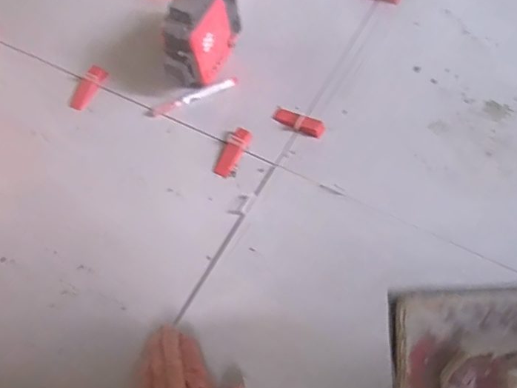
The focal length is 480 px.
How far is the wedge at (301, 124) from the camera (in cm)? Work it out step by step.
Opposite edges: (273, 114), (324, 131)
Actual span across the view ≈ 7.6 cm
Apparent span = √((324 - 273)² + (131 - 114)²) = 54 px
Distance = focal length · actual span / apparent span = 480 · 7.6 / 54 = 67.6 cm
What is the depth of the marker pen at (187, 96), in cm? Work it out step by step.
Opposite edges: (148, 115), (236, 78)
Actual span across the view ≈ 13.9 cm
Apparent span = √((236 - 148)² + (115 - 78)²) = 95 px
Distance = focal length · actual span / apparent span = 480 · 13.9 / 95 = 70.2 cm
